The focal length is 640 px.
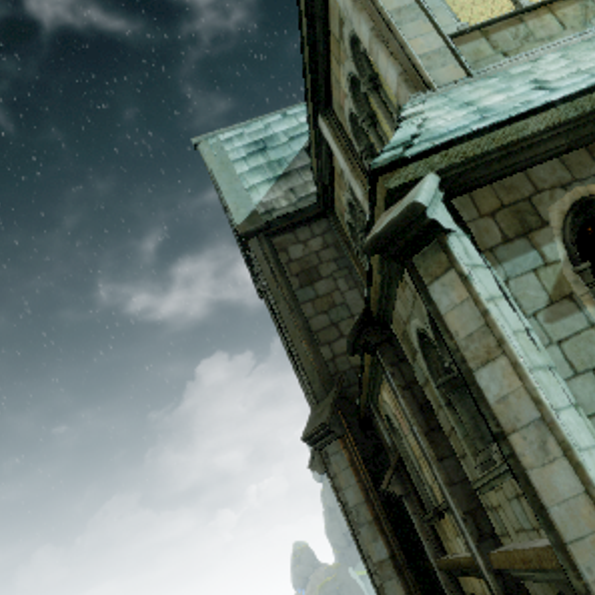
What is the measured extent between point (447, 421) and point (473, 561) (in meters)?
2.22

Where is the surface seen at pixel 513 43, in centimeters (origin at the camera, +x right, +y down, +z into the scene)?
(289, -340, 827)

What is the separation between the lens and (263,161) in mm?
19636

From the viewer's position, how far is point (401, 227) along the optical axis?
18.3 ft

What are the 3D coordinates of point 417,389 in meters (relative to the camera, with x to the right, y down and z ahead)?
(1.66, 1.23, 8.73)

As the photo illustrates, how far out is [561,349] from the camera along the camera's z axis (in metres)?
5.55

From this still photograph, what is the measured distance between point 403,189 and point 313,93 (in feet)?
24.8

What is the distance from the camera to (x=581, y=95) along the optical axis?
6152 mm

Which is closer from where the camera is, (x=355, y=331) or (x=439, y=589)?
(x=355, y=331)

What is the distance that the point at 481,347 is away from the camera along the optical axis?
5.41 metres

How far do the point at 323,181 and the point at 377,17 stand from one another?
7.34m

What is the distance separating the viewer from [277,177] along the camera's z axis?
62.4 ft

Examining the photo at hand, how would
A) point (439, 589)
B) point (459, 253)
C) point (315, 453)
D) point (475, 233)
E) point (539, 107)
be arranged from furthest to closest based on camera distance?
point (315, 453) → point (439, 589) → point (539, 107) → point (475, 233) → point (459, 253)

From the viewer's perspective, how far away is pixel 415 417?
8603mm

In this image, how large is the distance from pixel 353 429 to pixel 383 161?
10172 millimetres

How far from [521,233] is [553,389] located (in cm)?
158

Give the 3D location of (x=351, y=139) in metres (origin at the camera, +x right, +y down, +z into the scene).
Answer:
(1.11, -3.20, 12.66)

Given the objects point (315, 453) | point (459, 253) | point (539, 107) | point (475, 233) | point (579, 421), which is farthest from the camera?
point (315, 453)

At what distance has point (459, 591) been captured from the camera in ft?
39.6

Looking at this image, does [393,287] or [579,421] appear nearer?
[579,421]

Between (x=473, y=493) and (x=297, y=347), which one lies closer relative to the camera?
(x=473, y=493)

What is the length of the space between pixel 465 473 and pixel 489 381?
3332mm

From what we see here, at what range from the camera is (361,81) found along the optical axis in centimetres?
1047
